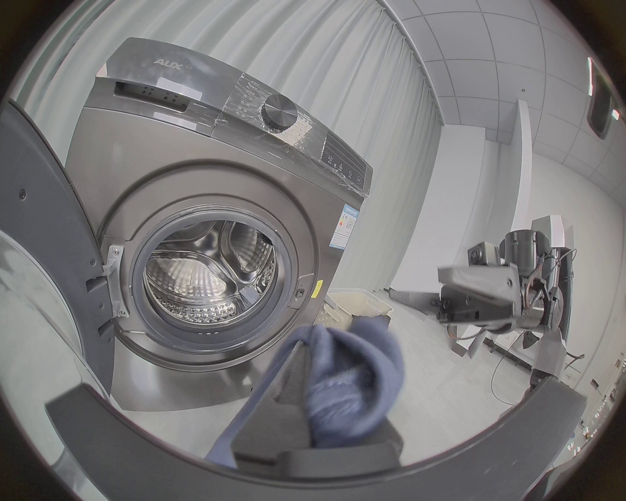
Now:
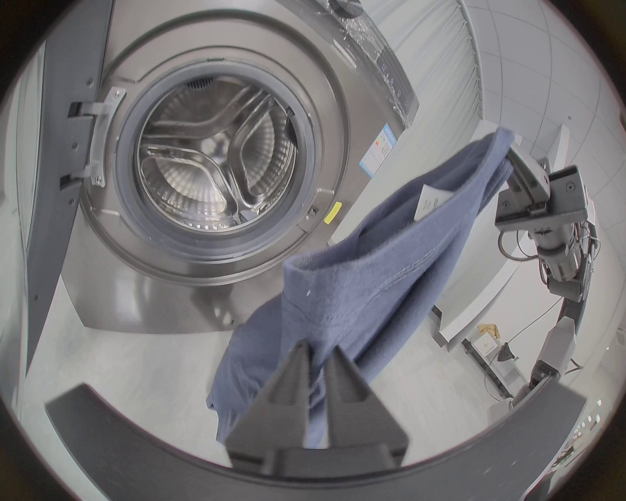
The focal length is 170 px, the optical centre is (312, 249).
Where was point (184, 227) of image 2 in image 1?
[197, 326]
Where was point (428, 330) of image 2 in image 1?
[446, 344]
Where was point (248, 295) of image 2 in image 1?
[261, 366]
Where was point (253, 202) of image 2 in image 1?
[249, 278]
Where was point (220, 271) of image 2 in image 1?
[235, 354]
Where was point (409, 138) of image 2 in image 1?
[380, 171]
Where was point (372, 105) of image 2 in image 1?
[327, 196]
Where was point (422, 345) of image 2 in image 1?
[441, 361]
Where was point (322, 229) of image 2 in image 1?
[312, 302]
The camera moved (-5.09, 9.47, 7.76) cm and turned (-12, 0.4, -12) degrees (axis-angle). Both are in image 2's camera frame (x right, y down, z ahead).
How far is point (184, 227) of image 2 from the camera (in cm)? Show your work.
Same point in image 1: (197, 326)
Lens distortion: too large to triangulate
Depth ≈ 29.2 cm
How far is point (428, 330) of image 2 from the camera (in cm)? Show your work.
Same point in image 1: (446, 344)
Lens distortion: too large to triangulate
Depth ≈ 143.5 cm
